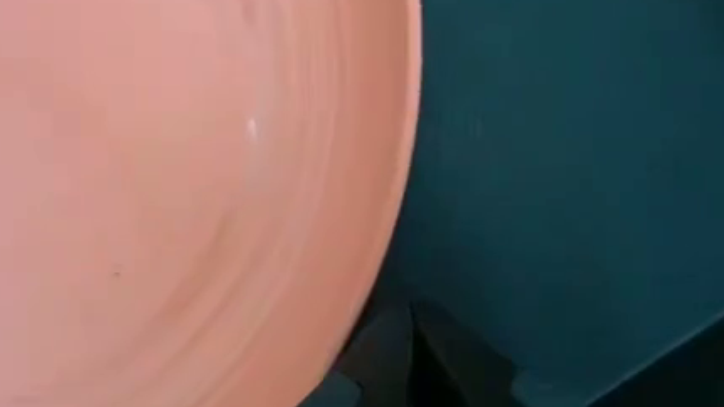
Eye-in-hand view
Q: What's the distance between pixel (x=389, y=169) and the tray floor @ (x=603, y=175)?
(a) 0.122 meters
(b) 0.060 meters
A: (b) 0.060 meters
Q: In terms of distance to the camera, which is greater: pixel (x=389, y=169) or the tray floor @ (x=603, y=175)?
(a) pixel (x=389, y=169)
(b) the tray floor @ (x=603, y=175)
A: (b) the tray floor @ (x=603, y=175)
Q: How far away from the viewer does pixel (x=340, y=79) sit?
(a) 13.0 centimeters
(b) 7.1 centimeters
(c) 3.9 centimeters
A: (a) 13.0 centimeters
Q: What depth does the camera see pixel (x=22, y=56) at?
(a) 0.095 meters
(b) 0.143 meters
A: (b) 0.143 meters
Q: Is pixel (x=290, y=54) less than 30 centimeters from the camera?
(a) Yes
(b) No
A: (a) Yes
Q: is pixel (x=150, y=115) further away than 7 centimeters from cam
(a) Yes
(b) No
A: (a) Yes
